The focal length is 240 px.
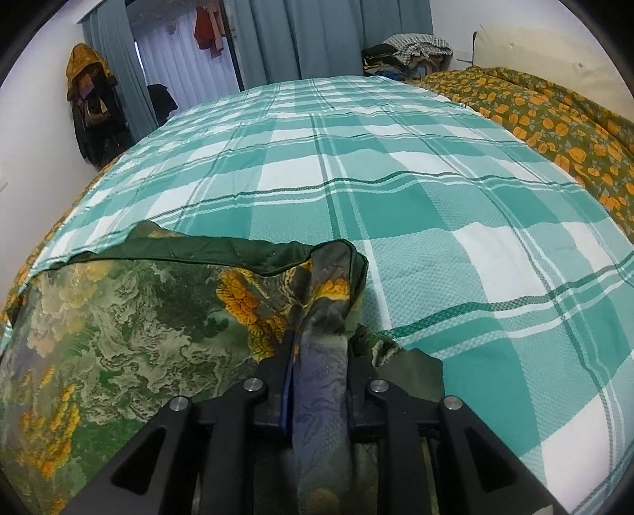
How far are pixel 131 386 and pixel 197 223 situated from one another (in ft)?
0.578

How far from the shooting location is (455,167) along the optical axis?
0.793ft

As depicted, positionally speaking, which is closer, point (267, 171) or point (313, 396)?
point (313, 396)

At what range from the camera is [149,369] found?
10.9 centimetres

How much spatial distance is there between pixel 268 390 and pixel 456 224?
18.9 cm

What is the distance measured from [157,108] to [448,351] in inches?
123.88

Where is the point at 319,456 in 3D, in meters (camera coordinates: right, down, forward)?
(0.003, 0.058, 0.061)

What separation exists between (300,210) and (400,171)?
4.93 inches

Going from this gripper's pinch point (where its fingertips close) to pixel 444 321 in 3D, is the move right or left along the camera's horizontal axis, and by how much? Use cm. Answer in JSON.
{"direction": "right", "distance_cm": 7.6}

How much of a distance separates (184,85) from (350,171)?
3826 millimetres

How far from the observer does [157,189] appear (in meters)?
0.318

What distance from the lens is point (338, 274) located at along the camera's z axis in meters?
0.117

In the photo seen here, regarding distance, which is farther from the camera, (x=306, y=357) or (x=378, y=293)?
(x=378, y=293)

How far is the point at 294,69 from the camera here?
1518 mm

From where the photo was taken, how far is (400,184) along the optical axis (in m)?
0.227

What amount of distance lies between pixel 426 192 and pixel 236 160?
0.271 meters

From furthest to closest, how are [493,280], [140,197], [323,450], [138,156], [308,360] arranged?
[138,156], [140,197], [493,280], [308,360], [323,450]

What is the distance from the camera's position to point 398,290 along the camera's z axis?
0.147 m

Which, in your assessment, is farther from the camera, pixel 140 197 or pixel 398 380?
pixel 140 197

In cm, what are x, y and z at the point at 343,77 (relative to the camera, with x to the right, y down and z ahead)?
(18.9, -114.2, 106.3)

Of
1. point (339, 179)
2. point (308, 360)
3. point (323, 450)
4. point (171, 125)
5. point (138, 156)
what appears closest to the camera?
point (323, 450)

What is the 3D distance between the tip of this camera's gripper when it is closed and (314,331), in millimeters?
35

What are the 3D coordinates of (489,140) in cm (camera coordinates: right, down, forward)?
(32.4, -24.3, 30.5)

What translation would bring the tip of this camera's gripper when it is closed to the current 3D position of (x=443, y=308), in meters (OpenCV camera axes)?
(0.078, -0.016, 0.001)

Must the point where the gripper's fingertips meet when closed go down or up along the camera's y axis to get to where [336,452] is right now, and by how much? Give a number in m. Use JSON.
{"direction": "down", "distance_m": 0.020}

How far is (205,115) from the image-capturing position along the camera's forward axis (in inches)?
30.13

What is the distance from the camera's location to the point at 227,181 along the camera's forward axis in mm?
283
